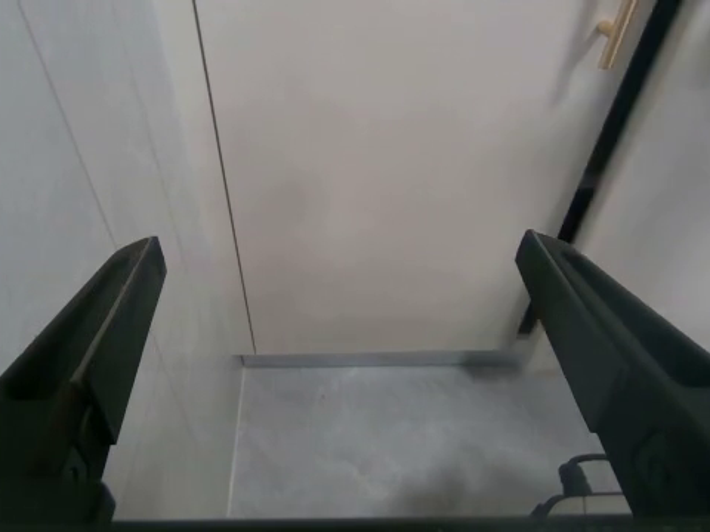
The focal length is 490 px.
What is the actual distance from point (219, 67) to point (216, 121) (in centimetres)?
5.5

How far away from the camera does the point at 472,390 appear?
2.695 feet

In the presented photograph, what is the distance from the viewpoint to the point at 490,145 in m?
0.492

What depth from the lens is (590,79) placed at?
45.2cm

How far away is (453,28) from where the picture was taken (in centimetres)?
40.7

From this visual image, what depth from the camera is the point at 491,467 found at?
73.2 centimetres

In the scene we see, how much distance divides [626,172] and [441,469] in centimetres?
47.2

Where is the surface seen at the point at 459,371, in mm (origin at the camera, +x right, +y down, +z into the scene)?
(177, 183, 848)

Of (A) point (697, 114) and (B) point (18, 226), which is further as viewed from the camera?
(A) point (697, 114)

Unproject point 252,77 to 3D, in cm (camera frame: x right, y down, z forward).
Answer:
(-9.1, -16.6, 41.6)

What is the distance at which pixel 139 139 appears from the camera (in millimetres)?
331

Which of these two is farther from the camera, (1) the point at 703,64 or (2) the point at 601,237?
(2) the point at 601,237

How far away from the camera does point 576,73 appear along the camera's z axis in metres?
0.445

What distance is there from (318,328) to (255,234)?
0.197 meters

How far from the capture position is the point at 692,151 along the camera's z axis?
1.733ft

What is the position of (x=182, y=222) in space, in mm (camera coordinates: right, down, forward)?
(-164, -42, 441)

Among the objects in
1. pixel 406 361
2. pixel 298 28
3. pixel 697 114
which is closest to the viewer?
pixel 298 28

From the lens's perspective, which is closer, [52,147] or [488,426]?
[52,147]

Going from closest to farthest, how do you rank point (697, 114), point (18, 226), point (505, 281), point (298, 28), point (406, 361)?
1. point (18, 226)
2. point (298, 28)
3. point (697, 114)
4. point (505, 281)
5. point (406, 361)

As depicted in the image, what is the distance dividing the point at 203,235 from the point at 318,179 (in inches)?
5.86

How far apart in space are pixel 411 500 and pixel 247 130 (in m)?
0.551

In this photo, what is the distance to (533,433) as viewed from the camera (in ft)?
2.541

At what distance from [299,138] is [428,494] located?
532 mm
